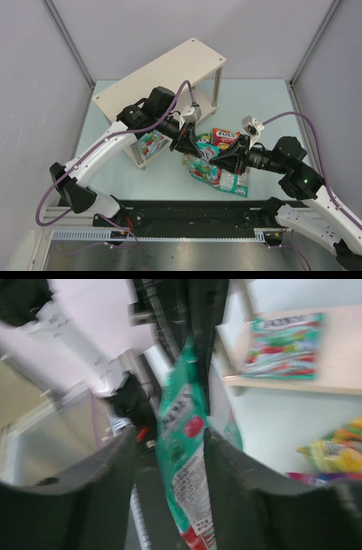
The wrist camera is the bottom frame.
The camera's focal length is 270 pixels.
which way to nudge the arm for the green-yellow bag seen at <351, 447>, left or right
right

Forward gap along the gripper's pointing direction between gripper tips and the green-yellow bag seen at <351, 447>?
approx. 0.110 meters

